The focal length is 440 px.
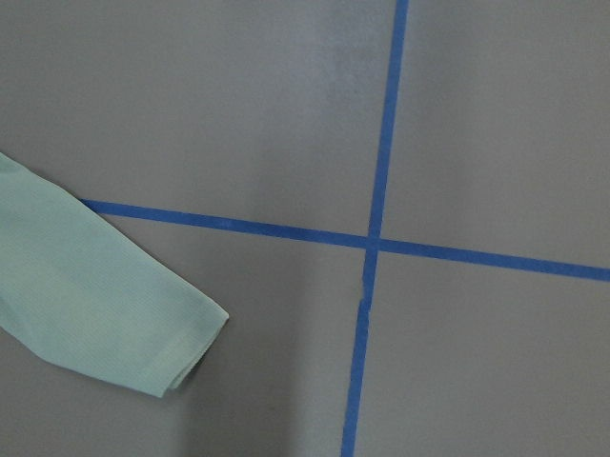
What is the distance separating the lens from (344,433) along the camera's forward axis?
1.135 feet

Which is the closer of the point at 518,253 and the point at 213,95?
the point at 518,253

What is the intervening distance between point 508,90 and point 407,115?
0.281ft

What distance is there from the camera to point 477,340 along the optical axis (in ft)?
1.14

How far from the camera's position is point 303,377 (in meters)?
0.35

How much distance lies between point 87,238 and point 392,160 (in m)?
0.26

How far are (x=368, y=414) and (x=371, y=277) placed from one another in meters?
0.11

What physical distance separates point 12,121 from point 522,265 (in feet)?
1.46

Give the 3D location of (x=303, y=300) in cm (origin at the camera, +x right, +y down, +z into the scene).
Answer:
(-0.2, 5.9, 35.7)

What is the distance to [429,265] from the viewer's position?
355mm

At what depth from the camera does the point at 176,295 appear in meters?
0.36

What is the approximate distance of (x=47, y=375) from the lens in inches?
14.20

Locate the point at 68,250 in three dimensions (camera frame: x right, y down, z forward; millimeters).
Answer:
(-199, 20, 368)

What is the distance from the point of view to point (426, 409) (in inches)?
13.59

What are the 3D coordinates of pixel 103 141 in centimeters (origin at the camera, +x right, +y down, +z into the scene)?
(-17.3, -7.3, 37.6)

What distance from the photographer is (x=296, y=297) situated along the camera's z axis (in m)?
0.36

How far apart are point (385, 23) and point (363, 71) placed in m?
0.05

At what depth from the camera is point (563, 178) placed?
1.170 ft

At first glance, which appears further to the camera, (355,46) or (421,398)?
(355,46)

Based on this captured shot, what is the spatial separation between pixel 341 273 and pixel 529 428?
18.8cm
